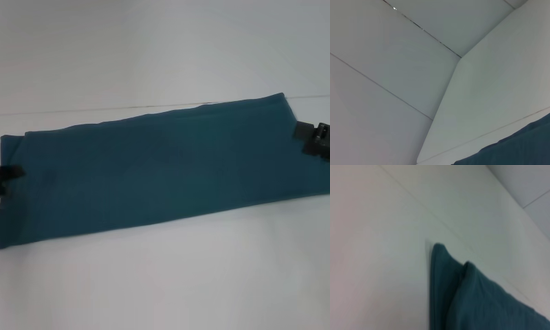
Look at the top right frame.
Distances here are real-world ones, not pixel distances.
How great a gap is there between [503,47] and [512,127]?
41.2cm

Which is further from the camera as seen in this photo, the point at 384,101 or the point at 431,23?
the point at 431,23

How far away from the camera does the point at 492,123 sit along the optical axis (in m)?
0.64

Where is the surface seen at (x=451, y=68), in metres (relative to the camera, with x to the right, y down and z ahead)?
(0.060, -0.073, 1.315)

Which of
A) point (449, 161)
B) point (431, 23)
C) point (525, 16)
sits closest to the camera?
point (449, 161)

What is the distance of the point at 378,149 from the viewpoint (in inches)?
38.63

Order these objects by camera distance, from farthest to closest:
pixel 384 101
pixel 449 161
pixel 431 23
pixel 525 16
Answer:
pixel 431 23 > pixel 384 101 > pixel 525 16 > pixel 449 161

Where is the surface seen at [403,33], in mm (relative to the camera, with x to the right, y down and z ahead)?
(-175, -235, 1242)

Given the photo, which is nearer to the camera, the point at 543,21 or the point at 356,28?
the point at 543,21

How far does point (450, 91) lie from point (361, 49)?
43.3 cm

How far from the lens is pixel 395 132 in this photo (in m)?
1.04

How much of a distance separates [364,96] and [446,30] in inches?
20.21

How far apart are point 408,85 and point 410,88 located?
0.060 ft

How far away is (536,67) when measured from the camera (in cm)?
62.2

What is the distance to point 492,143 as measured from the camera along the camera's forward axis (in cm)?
58.3

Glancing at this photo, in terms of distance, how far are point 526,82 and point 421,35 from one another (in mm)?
775

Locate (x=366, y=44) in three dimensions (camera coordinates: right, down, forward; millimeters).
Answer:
(-324, -166, 1121)

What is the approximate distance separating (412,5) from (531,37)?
2.112 ft

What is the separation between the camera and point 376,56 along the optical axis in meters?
1.12

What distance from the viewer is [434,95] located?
1.20 m

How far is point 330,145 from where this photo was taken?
2.959 feet

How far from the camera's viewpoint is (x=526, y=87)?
0.60 m

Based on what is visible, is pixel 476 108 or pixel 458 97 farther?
pixel 458 97
